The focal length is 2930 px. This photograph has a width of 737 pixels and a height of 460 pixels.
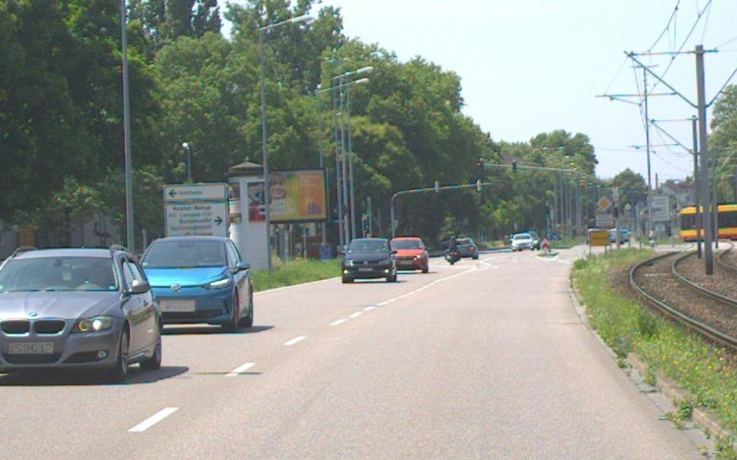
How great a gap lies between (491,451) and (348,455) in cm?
113

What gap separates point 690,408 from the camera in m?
24.7

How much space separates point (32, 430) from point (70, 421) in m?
1.19

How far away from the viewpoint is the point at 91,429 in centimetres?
2211

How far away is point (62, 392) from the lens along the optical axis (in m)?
27.1

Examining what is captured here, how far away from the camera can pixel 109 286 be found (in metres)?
31.5

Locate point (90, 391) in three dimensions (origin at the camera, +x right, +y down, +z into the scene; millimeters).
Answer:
(-2569, 1482, 27104)

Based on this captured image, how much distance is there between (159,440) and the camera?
833 inches

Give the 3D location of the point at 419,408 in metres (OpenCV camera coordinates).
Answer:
(0.43, 1.50, 24.68)

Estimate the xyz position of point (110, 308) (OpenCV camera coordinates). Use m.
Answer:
(-2.76, 0.83, 31.40)

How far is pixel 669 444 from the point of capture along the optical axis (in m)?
21.0

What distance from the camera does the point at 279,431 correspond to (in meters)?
22.1

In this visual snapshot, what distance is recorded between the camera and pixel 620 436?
856 inches

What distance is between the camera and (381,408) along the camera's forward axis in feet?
81.1

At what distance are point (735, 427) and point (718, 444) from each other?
162 cm
